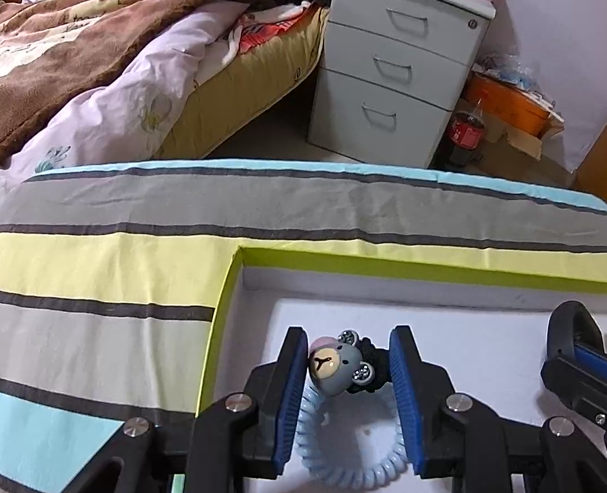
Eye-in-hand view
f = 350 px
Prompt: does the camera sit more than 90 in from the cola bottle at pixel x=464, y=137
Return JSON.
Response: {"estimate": false}

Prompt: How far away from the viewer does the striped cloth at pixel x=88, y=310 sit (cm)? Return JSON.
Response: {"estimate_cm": 15.5}

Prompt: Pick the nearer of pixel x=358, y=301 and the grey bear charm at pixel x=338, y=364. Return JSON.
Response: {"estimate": "grey bear charm at pixel x=338, y=364"}

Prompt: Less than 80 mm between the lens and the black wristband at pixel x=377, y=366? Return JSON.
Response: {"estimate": false}

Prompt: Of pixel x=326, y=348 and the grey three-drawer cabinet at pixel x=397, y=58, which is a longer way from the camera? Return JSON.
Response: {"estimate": "grey three-drawer cabinet at pixel x=397, y=58"}

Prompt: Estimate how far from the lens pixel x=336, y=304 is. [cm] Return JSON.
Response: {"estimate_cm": 17.2}

